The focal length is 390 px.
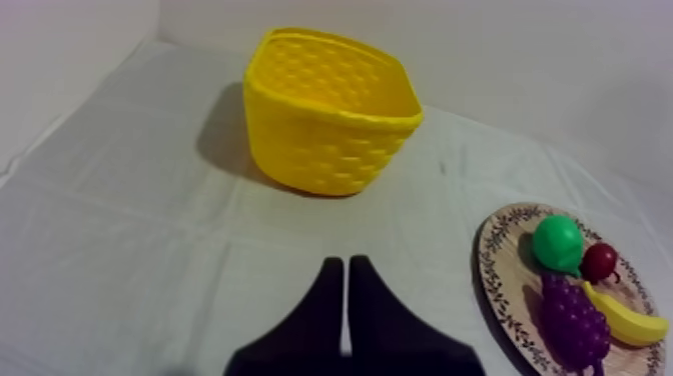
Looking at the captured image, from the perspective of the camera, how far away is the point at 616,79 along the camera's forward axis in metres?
0.626

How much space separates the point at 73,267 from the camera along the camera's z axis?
0.276 metres

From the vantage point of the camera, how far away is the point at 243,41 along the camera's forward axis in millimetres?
652

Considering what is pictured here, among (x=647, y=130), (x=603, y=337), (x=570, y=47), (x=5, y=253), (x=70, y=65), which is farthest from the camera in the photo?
(x=647, y=130)

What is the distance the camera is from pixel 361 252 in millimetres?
384

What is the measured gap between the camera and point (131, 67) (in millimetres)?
551

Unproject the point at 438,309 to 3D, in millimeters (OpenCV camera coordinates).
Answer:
(97, 113, 350)

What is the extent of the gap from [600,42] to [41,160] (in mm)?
929

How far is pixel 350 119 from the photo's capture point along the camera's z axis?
35.0cm

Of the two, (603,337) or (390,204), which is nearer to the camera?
(603,337)

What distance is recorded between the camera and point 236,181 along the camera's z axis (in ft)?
1.358

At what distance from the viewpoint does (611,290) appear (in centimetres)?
42.8

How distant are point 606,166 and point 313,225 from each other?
0.739 m

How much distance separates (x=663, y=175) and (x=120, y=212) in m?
1.143

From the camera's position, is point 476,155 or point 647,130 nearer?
point 476,155

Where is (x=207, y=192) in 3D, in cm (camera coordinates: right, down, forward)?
(-13.4, 0.1, 39.1)

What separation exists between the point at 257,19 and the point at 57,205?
0.468m

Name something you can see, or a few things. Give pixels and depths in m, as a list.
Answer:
- bare worktop (149,250): 0.316 m
